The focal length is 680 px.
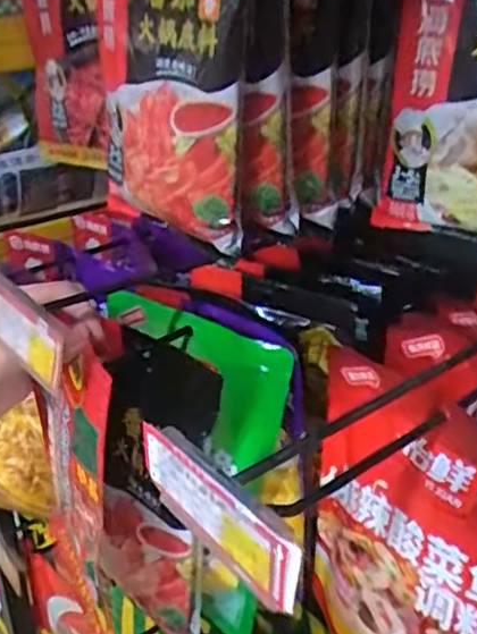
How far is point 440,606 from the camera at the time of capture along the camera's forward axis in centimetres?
44.0

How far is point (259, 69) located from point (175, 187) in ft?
0.32

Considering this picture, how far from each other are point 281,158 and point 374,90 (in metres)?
0.11

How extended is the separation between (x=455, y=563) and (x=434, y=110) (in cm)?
30.1

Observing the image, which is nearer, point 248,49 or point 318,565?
point 248,49

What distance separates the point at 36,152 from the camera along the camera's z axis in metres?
0.64

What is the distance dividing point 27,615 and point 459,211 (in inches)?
29.98

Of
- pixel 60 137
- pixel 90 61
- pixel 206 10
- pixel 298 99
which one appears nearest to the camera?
pixel 206 10

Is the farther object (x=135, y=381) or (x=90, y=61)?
(x=90, y=61)

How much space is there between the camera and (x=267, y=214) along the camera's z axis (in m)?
0.48

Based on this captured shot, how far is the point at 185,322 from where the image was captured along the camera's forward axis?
508 millimetres

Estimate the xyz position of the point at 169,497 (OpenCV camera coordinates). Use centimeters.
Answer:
(-3.2, 8.4, 32.0)

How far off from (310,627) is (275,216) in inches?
16.12

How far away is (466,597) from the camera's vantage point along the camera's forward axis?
1.394 ft

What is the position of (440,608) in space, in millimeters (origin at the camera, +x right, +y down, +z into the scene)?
(127, 184, 440)

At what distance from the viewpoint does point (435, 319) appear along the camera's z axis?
521mm

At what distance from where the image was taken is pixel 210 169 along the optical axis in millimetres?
453

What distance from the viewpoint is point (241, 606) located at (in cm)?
53.5

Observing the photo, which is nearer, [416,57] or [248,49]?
[248,49]

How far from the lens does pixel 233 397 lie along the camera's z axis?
1.635 ft

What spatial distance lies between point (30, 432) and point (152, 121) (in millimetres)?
315

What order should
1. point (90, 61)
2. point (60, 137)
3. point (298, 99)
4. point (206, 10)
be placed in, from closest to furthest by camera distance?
point (206, 10), point (298, 99), point (90, 61), point (60, 137)

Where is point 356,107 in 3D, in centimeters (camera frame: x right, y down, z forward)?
(8.7, -15.6, 50.8)
